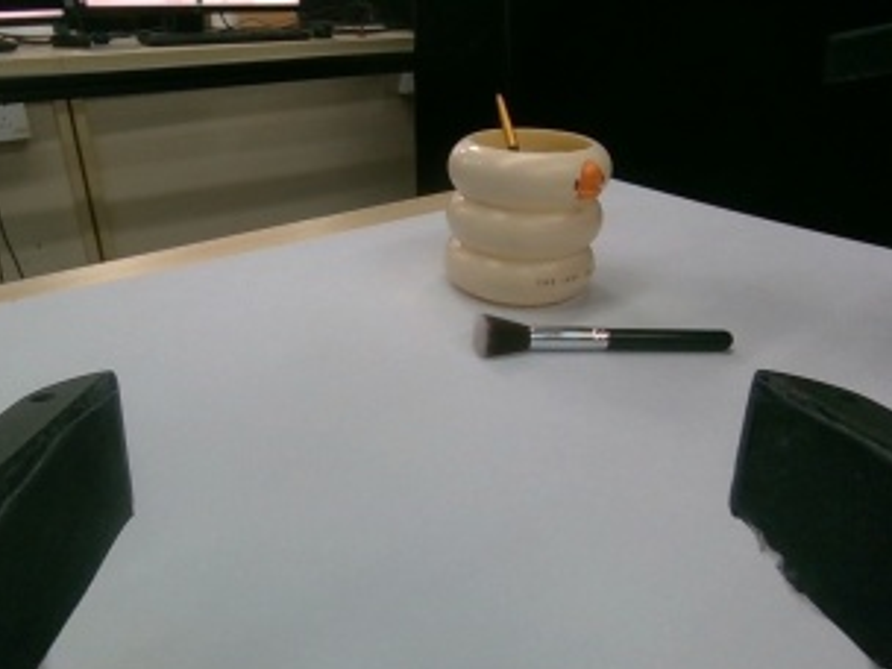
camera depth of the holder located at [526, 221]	38.8 cm
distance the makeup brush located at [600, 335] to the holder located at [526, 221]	8.2 cm
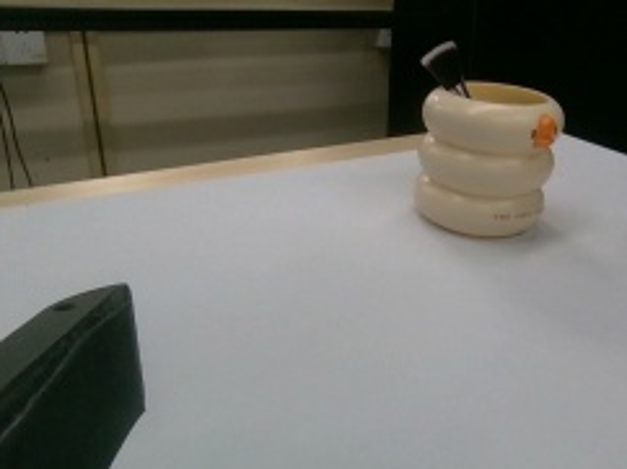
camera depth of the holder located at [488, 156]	39.3 cm
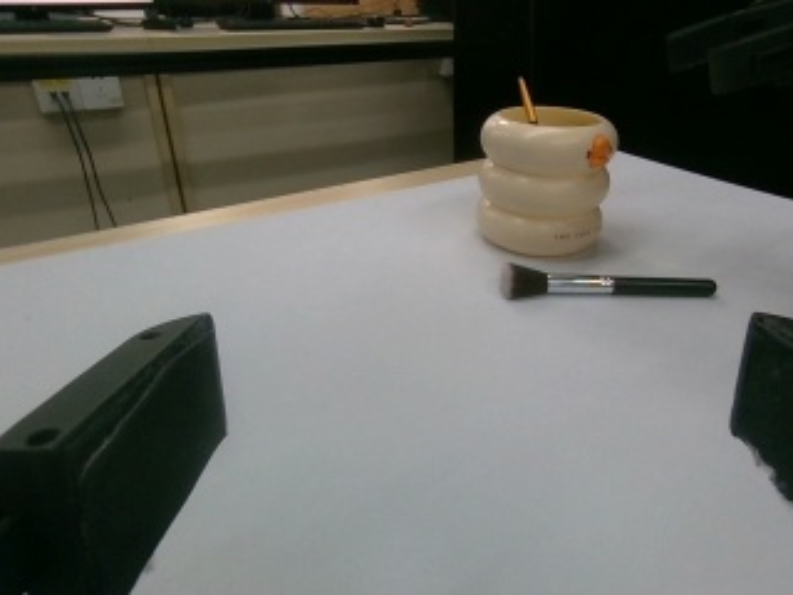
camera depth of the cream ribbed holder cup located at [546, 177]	38.5 cm
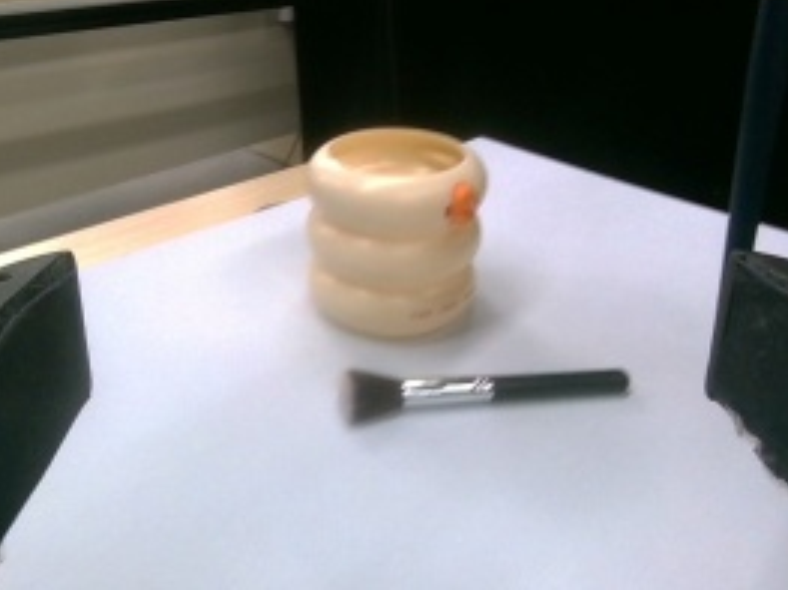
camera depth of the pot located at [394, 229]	33.7 cm
